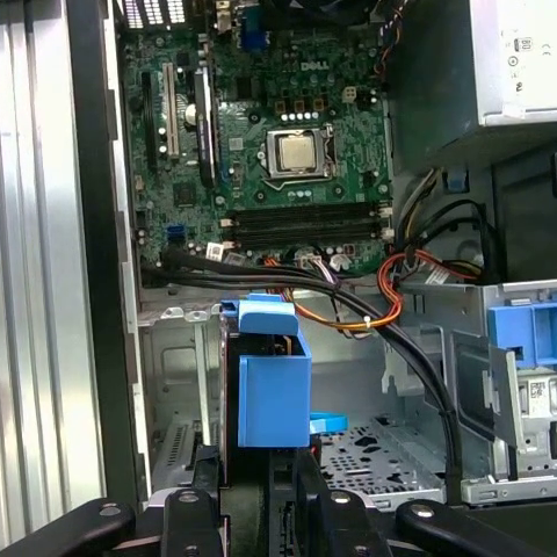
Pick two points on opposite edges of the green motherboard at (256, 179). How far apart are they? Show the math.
Physical size ≈ 19.8 cm
Edge pixels: (255, 49), (258, 257)
Size in pixels = √((258 − 255)² + (257 − 49)²) = 208 px
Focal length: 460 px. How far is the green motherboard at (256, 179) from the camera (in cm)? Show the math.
Depth = focal length × physical size / size in pixels = 460 × 19.8 / 208 = 43.8 cm
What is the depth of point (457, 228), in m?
0.449
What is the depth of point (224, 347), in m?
0.131
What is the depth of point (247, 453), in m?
0.130
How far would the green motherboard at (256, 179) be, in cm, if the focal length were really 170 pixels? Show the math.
Depth = focal length × physical size / size in pixels = 170 × 19.8 / 208 = 16.2 cm
